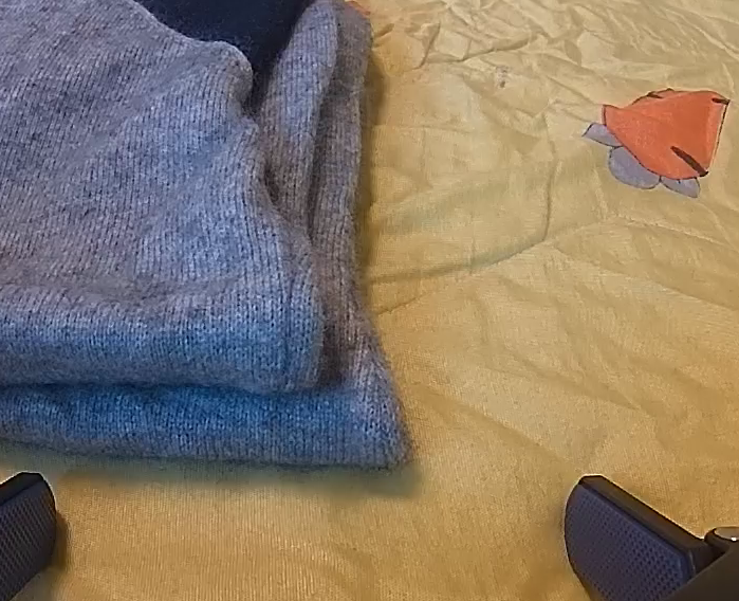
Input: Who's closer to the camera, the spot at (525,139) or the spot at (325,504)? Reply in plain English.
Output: Of the spot at (325,504) and the spot at (525,139), the one nearer the lens is the spot at (325,504).
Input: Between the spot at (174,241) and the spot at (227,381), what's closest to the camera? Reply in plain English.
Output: Comparing the spot at (174,241) with the spot at (227,381), the nearer to the camera is the spot at (227,381).
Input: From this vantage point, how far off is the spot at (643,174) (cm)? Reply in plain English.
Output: As far as I can tell, the spot at (643,174) is 25.1 cm from the camera.
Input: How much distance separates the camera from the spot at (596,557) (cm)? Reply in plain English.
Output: The depth at the spot at (596,557) is 12.4 cm.
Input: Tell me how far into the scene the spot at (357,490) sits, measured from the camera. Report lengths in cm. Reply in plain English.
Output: The spot at (357,490) sits 14.9 cm from the camera.
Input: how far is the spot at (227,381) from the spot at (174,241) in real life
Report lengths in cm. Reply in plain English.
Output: Between the spot at (174,241) and the spot at (227,381), the distance is 3.9 cm.
